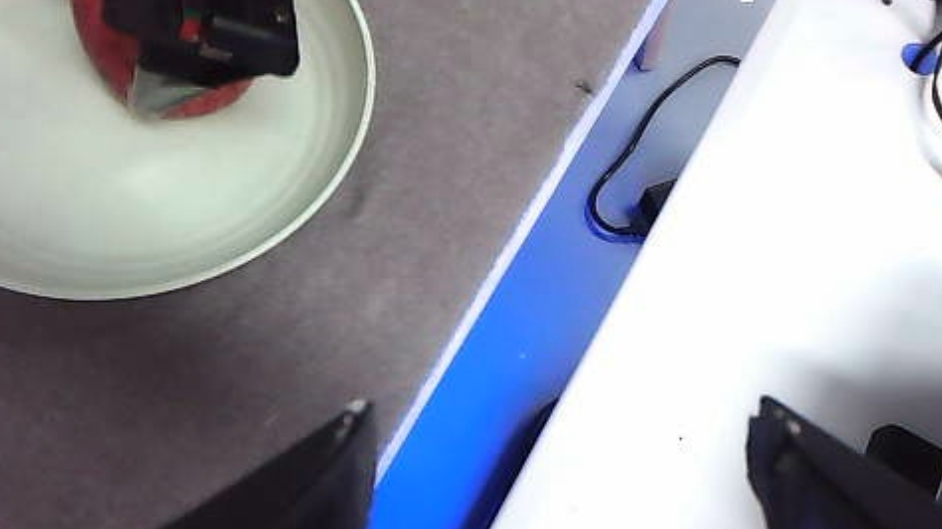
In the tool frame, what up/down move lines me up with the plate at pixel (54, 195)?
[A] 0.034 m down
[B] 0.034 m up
[A]
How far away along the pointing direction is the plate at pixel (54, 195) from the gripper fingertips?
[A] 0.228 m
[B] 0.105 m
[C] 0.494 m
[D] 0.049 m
[A]
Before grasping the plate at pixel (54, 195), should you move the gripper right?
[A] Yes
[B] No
[B]
